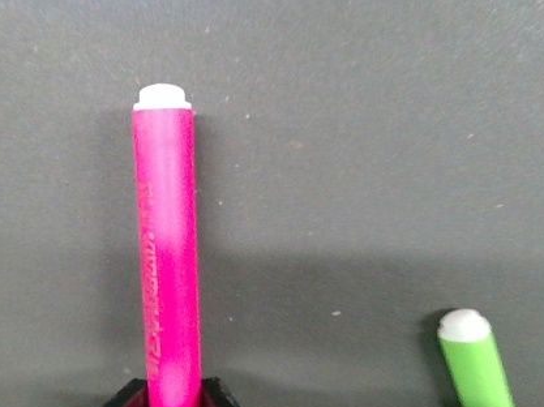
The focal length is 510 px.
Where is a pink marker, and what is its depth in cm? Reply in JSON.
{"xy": [162, 116], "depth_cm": 11.8}
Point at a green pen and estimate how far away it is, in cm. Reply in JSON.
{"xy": [467, 339], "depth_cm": 15.9}
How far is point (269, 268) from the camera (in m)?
0.165
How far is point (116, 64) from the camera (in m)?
0.151
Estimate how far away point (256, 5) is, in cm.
14.9
